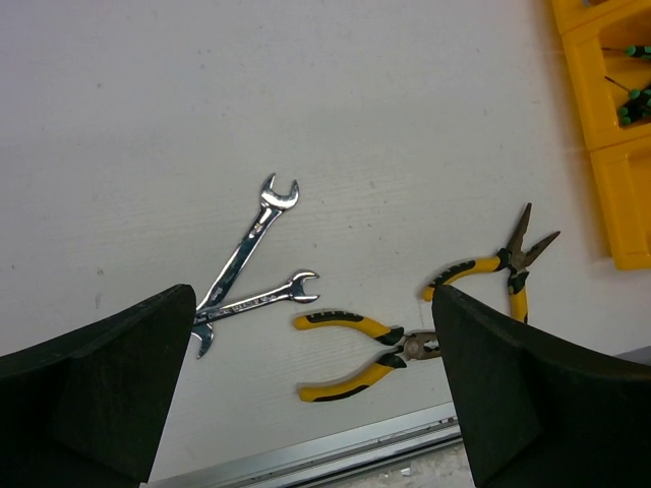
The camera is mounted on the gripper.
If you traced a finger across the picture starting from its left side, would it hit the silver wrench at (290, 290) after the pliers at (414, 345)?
no
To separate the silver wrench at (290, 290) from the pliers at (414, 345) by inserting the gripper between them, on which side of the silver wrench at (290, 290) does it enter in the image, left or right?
right
